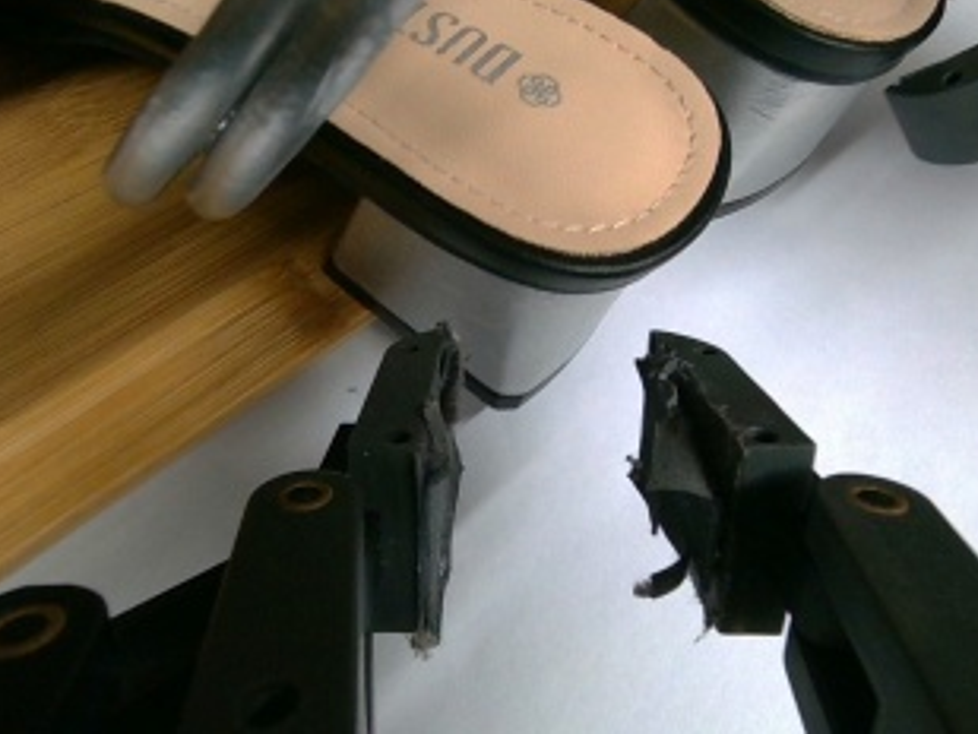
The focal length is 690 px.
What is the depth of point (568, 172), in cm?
9.8
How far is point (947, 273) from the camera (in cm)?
20.3
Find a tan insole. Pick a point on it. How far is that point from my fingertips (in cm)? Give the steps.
Where the fingertips would meet: pixel (556, 393), depth ≈ 11.2 cm
Tan insole: pixel (523, 102), depth ≈ 9.0 cm
Forward = object depth - fingertip depth = 9.0 - 11.2 = -2.2 cm
Right of the fingertips ≈ -0.6 cm
Down from the fingertips ≈ -4.0 cm
Total distance = √(forward² + right² + down²) = √((-2.2)² + (-0.6)² + (-4.0)²) = 4.6 cm
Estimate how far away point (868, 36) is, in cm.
12.8
